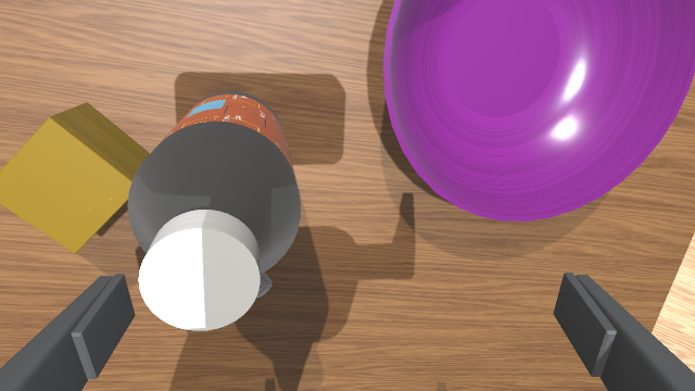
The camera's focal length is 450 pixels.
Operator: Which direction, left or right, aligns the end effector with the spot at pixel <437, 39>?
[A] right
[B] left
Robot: A
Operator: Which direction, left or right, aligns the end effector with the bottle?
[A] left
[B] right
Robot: A
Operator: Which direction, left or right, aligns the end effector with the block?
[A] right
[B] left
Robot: B
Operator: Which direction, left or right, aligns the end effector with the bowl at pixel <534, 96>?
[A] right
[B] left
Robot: A
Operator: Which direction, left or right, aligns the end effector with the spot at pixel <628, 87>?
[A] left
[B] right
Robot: B
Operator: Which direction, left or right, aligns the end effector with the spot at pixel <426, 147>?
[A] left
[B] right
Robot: B
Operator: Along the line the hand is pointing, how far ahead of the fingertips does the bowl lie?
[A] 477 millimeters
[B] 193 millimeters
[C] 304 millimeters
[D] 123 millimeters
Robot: B
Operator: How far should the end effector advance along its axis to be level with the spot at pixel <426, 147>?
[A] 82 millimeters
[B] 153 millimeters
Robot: B
